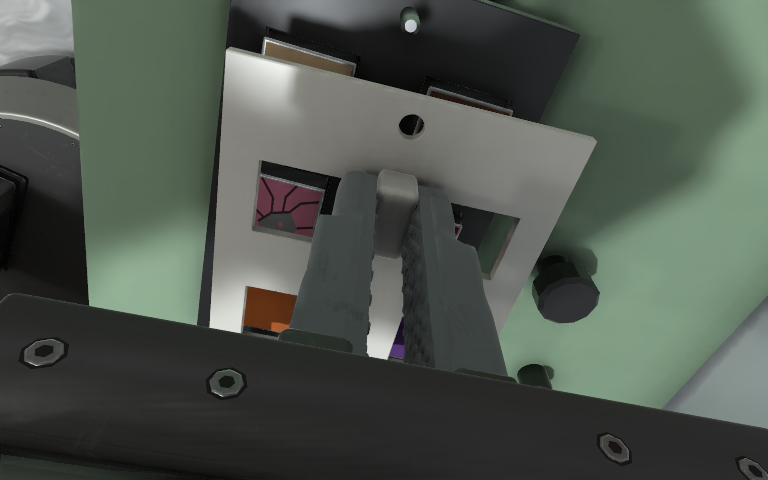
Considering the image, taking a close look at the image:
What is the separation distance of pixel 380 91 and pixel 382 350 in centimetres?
10.1

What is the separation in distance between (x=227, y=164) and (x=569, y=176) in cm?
10.4

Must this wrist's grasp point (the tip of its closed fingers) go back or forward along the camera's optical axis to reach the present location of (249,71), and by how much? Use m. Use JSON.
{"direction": "back", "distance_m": 0.020}

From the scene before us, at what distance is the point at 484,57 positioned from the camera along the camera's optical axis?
0.563 ft

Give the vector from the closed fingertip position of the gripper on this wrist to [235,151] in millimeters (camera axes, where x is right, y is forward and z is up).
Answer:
(-47, -7, 16)

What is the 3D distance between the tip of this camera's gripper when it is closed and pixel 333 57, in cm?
5.6

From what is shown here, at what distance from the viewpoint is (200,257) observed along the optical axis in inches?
9.44

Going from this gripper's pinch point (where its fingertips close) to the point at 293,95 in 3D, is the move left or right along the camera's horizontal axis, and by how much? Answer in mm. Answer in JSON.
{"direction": "left", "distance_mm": 27}

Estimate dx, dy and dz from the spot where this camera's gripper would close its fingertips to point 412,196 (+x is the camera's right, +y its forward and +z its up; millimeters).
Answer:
(6, -15, 2)

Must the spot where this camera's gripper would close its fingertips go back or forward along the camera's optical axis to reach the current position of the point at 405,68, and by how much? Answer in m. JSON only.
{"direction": "forward", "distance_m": 0.022}

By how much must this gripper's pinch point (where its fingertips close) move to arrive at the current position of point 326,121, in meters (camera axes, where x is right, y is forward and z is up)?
(-0.019, -0.012, 0.024)

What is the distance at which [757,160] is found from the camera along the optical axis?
209mm

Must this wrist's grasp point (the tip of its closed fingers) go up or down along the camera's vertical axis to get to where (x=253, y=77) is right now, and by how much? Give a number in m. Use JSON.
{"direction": "up", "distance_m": 0.034}

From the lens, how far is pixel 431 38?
16.8 cm

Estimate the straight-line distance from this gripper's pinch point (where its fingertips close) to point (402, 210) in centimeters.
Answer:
1.4

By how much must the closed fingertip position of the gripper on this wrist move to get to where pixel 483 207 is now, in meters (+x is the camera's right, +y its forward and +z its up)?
(0.030, 0.002, 0.000)

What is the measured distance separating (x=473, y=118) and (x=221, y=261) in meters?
0.097

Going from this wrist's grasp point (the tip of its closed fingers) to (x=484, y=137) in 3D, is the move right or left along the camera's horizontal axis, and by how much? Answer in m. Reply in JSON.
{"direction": "right", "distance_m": 0.027}

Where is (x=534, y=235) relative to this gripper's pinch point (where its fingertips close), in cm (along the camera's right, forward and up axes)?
(4.8, 0.7, -0.9)

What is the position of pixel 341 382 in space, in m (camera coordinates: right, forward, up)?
(-0.005, 0.062, -0.018)
